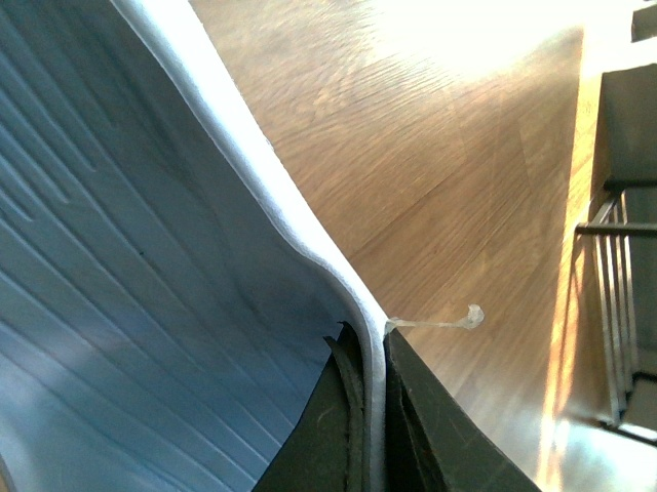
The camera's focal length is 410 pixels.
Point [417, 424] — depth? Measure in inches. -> approx. 2.6 in
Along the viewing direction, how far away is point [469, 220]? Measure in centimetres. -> approx. 54.5 cm
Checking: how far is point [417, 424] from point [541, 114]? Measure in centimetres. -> approx. 75.3 cm
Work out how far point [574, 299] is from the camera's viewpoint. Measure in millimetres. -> approx. 886 mm
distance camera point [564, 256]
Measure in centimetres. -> approx. 81.5 cm
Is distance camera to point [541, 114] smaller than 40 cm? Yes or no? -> no
